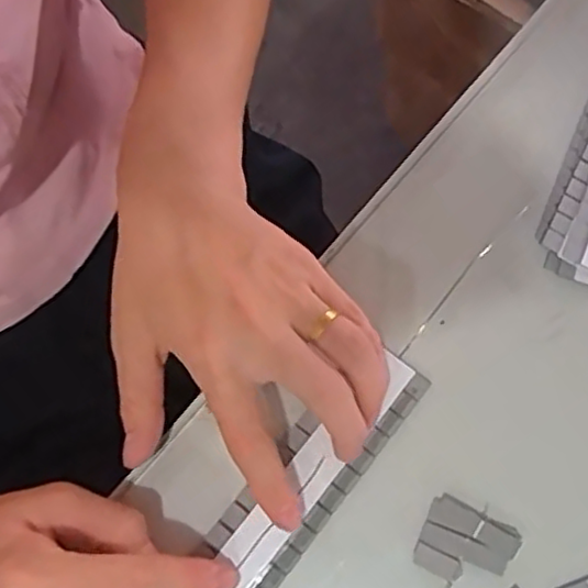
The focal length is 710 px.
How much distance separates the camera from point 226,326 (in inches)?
11.77

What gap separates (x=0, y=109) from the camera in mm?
342

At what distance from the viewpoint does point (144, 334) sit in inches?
12.82

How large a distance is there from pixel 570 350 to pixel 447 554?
10.8cm

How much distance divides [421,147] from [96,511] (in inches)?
8.99

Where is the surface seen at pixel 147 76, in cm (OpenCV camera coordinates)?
(-6.4, -9.9, 33.9)

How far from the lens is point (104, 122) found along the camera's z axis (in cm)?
44.2

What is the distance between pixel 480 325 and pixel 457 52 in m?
0.632

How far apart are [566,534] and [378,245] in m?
0.160

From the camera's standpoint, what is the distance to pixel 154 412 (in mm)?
327

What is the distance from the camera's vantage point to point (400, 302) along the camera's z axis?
0.341 m

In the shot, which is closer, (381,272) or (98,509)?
(98,509)

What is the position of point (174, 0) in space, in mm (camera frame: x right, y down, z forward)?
(-55, -141, 355)

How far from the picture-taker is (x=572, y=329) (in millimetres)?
317

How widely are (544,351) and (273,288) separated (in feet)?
0.424

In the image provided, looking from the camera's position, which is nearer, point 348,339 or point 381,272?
point 348,339

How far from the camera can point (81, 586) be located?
0.925 ft

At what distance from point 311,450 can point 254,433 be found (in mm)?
34

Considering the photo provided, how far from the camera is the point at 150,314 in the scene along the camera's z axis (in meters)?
0.319

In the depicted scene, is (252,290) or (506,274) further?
(506,274)

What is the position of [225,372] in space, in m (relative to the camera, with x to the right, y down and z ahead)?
(-0.026, 0.032, 0.299)
